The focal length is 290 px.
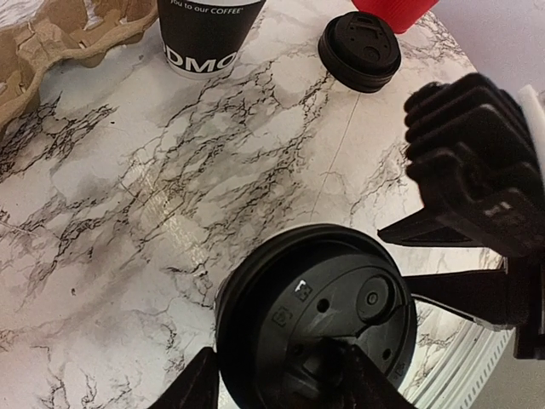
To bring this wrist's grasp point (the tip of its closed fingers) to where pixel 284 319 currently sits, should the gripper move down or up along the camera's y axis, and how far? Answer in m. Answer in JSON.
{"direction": "up", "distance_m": 0.020}

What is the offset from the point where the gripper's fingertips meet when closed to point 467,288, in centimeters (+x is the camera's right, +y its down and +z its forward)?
(8.0, -2.0, 0.9)

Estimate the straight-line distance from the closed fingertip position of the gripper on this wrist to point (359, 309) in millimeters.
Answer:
33

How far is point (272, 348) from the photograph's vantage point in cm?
8.1

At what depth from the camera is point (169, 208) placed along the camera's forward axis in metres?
0.199

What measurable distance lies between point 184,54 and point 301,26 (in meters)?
0.156

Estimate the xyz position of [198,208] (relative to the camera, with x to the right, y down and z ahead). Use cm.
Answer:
(-5.8, -0.1, 20.6)

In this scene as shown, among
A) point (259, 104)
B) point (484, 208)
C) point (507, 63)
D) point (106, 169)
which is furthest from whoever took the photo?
point (507, 63)

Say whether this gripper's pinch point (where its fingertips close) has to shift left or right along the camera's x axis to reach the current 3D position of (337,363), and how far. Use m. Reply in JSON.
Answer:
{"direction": "right", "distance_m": 0.020}

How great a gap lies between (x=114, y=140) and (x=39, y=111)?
8.0cm

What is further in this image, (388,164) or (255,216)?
(388,164)

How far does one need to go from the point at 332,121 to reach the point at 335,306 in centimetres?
20.8

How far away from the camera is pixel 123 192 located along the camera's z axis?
189mm

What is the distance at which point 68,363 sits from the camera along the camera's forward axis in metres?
0.151

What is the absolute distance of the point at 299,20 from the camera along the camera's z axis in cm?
27.6

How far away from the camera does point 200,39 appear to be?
169mm

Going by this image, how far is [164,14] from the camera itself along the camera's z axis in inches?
5.99

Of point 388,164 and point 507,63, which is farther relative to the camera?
point 507,63

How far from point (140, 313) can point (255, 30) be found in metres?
0.277

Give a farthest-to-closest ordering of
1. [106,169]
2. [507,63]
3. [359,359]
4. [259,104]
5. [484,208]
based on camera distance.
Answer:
[507,63], [259,104], [106,169], [359,359], [484,208]

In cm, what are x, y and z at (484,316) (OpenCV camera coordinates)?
(8.3, 4.2, 8.9)

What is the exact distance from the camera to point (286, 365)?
0.083 metres

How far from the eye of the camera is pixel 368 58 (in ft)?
0.814

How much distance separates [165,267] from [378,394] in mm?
167

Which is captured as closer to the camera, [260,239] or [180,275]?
[180,275]

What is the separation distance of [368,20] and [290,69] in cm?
10.9

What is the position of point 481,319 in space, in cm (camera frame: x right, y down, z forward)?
(8.2, 4.4, 9.0)
